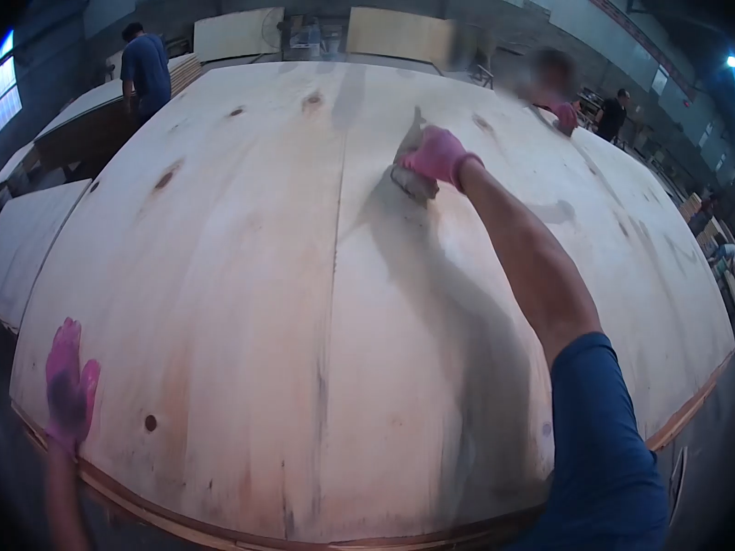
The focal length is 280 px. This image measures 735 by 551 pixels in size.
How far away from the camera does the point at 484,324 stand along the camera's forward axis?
1.063 ft

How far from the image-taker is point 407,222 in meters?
0.401

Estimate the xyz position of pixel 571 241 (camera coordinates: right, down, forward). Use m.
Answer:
(0.395, -0.062, 0.438)

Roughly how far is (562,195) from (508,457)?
563 millimetres

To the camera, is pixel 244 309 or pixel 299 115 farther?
pixel 299 115

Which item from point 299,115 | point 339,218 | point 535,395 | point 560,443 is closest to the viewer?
point 560,443

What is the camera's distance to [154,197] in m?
0.382

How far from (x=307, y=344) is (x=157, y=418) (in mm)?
200

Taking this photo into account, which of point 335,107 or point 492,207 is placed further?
point 335,107

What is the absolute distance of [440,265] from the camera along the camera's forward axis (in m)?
0.366

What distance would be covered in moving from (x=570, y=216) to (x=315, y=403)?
0.592m

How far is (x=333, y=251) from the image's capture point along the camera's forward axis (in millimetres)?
359

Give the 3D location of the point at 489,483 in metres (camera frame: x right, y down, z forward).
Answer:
(0.129, 0.224, 0.219)

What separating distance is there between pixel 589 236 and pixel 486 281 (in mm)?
331

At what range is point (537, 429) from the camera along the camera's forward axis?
25.3cm

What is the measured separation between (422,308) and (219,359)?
0.789ft

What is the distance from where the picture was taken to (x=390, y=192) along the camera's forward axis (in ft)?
1.416

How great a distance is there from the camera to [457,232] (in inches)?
15.74

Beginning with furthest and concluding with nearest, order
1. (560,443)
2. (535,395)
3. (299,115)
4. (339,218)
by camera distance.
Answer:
(299,115)
(339,218)
(535,395)
(560,443)

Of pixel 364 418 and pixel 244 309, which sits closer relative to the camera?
pixel 364 418

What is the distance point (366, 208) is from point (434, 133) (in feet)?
0.484

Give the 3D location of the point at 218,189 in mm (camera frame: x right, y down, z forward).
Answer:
(-244, -139, 399)

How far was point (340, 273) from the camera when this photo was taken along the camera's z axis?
343mm
